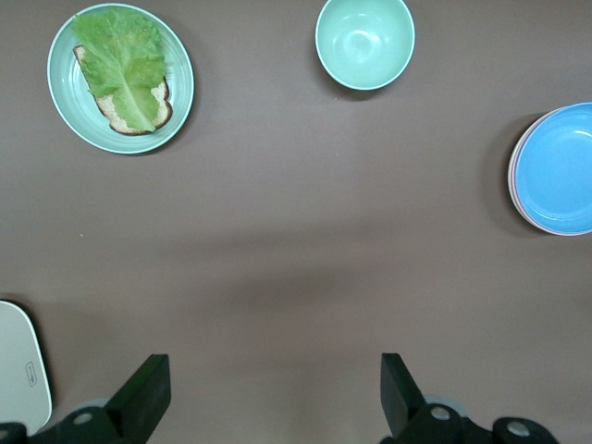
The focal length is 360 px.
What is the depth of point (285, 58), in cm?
52.5
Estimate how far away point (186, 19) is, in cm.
51.1
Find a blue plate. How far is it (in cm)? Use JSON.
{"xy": [553, 162], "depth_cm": 56.0}
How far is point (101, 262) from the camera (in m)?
0.568
